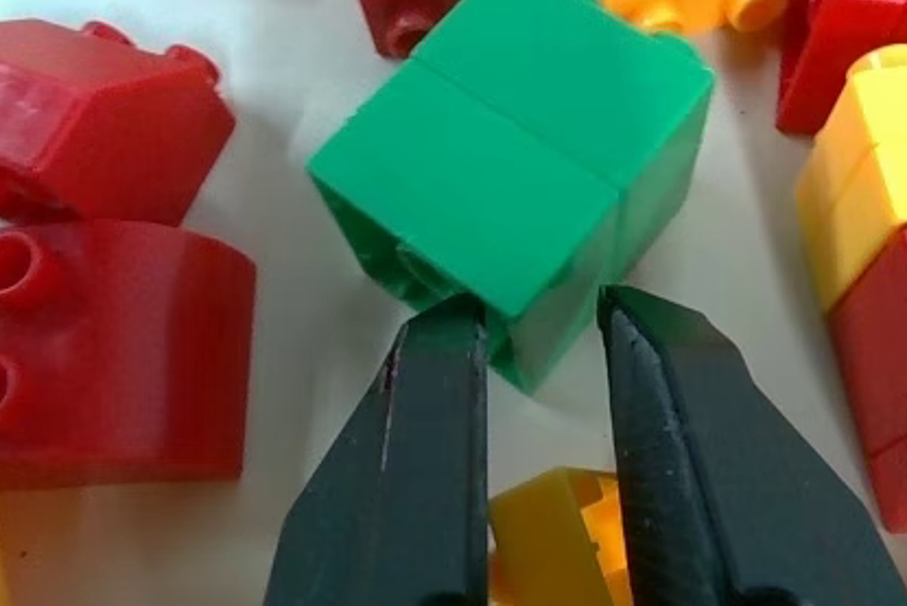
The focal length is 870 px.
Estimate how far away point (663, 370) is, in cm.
7.6
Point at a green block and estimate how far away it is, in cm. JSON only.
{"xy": [510, 171], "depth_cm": 9.9}
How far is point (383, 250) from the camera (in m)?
0.11
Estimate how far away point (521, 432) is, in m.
0.12
